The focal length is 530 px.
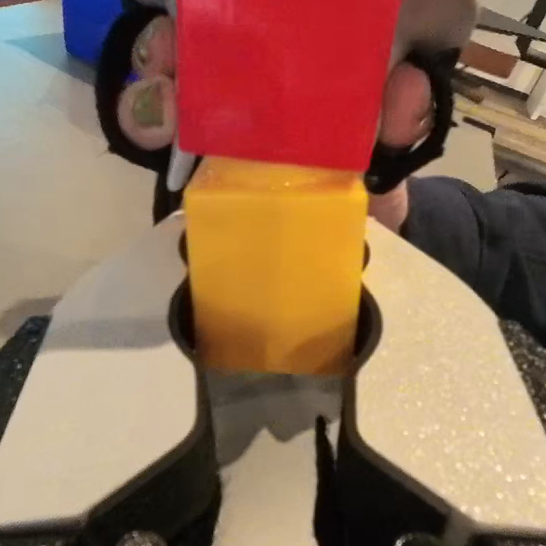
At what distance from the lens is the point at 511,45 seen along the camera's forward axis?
2.519 feet

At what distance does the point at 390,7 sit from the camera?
0.07m

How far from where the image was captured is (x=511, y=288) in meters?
0.30

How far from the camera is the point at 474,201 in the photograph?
30.6 cm
